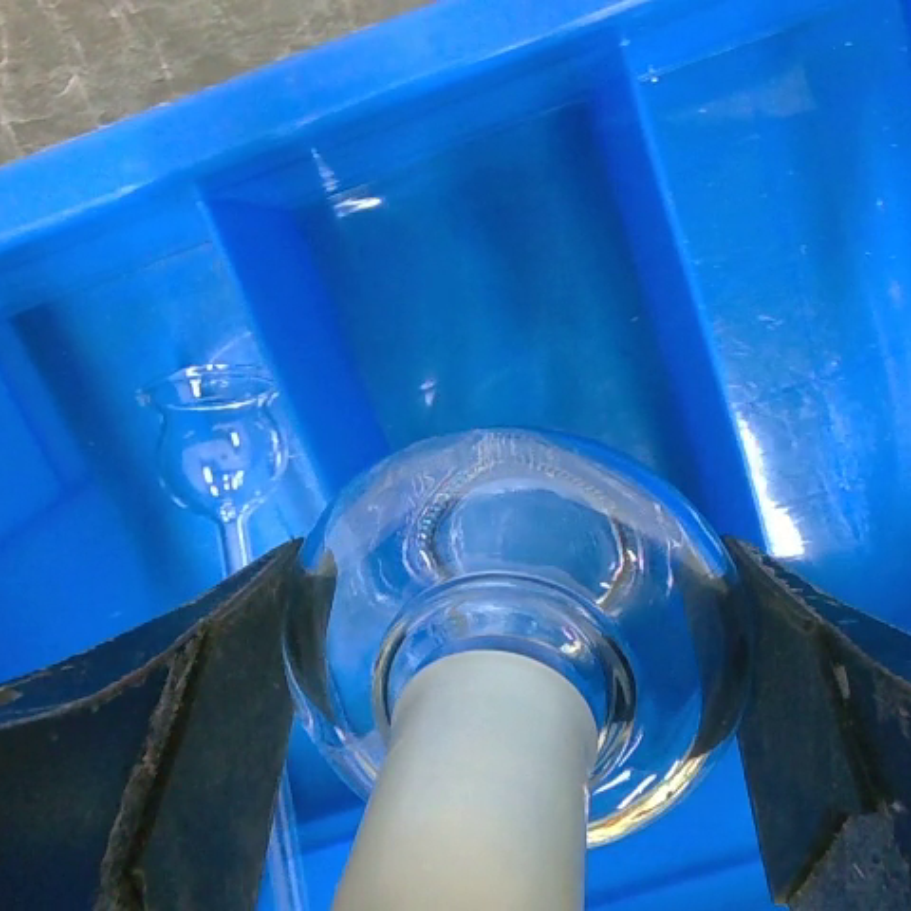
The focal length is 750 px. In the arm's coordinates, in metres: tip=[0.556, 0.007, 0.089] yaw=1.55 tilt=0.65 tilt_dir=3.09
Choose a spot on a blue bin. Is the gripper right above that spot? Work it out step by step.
Blue bin: pixel (779, 247)
Where the gripper would land: (518, 551)
Gap right in the image ≈ 0.070 m
Gap up in the image ≈ 0.061 m
Image right, in the arm's axes = (cos(yaw), sin(yaw)) = (cos(1.55), sin(1.55)) = (0.021, 1.000)
Image up, in the arm's axes = (-sin(yaw), cos(yaw)) = (-1.000, 0.021)
Move = gap right × image right + gap up × image up = 0.070 × (0.021, 1.000) + 0.061 × (-1.000, 0.021) = (-0.060, 0.071) m
Target = tip + move = (0.556, 0.007) + (-0.060, 0.071) = (0.496, 0.078) m
Distance to move = √((-0.060)² + 0.071²) = 0.093 m
Lined up (within 0.02 m)? 0.093 ≥ 0.02, so no
